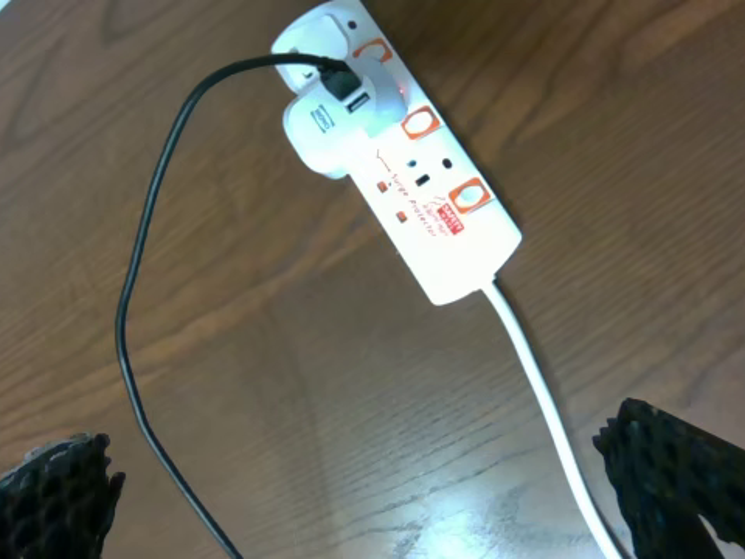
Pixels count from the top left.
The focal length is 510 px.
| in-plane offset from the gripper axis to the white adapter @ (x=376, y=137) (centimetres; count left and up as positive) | -2.0, 2.4 |
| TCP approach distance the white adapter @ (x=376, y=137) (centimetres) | 22.6 |
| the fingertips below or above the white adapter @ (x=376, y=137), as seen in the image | below |
